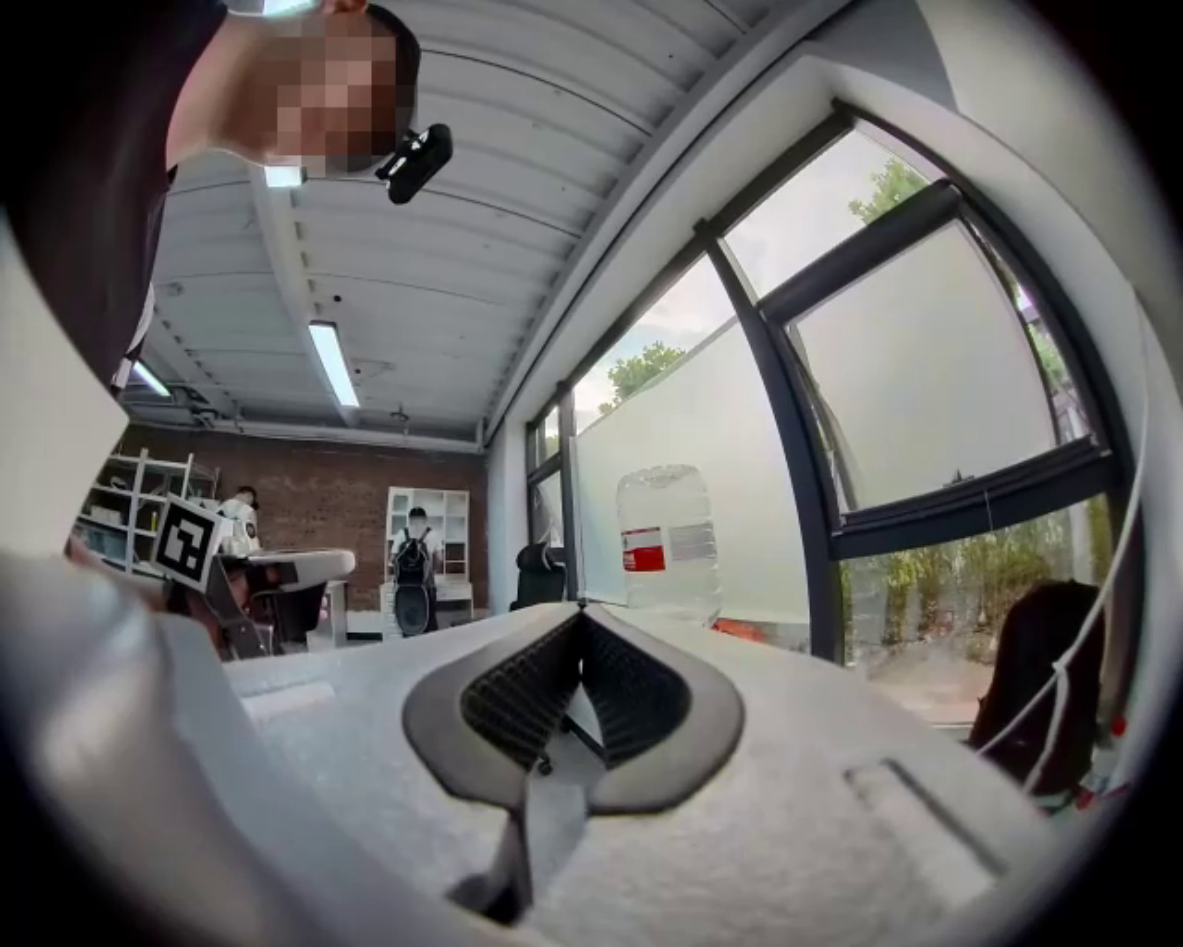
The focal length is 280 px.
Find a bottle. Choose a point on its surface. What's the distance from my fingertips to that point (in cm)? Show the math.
Where the fingertips would meet: pixel (570, 597), depth: about 10.7 cm
Bottle: pixel (662, 504), depth: about 61.7 cm
Ahead = object depth - fingertip depth = 61.7 - 10.7 = 51.0 cm
Right of the fingertips: about 17.9 cm
Down from the fingertips: about 3.3 cm
Total distance = sqrt(ahead^2 + right^2 + down^2) = sqrt(51.0^2 + 17.9^2 + 3.3^2) = 54.2 cm
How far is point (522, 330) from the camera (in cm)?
216.7
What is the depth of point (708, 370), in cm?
116.5
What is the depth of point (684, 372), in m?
1.295
